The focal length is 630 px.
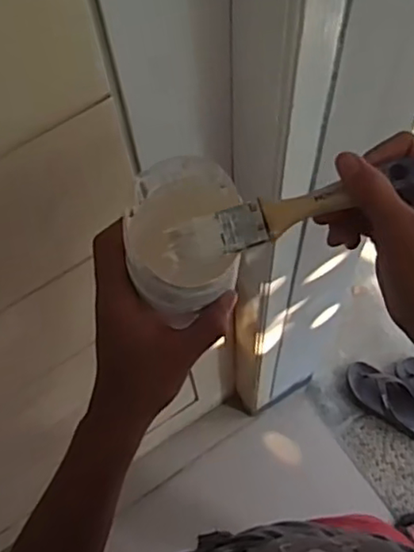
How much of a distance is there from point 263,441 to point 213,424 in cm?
13.9

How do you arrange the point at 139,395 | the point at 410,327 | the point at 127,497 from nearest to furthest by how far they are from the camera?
the point at 410,327 → the point at 139,395 → the point at 127,497

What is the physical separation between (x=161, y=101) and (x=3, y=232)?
196 mm

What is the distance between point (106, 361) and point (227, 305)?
10.1 centimetres

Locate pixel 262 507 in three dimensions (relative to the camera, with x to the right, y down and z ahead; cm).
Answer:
(14.3, 59.9, 168.4)

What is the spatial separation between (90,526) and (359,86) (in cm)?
41.9

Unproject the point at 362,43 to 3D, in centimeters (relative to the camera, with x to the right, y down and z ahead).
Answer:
(12.2, -18.3, 48.8)

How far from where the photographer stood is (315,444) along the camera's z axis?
5.520 ft

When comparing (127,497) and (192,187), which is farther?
(127,497)

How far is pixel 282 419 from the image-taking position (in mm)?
1703

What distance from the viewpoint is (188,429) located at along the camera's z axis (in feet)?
5.645

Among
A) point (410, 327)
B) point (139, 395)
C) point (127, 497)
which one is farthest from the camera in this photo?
point (127, 497)

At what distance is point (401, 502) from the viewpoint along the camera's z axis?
1615 mm

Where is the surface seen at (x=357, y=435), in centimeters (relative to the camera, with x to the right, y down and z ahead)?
(38.8, 41.1, 167.9)

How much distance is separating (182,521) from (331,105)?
139.7 cm

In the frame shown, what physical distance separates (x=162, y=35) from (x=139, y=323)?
22.5 cm

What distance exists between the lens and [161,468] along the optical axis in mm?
1650

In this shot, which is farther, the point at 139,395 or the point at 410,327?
the point at 139,395

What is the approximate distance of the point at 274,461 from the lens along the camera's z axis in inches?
66.93

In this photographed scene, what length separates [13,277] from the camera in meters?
0.631

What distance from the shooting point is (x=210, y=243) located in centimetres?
40.4

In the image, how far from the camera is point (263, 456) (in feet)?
5.598
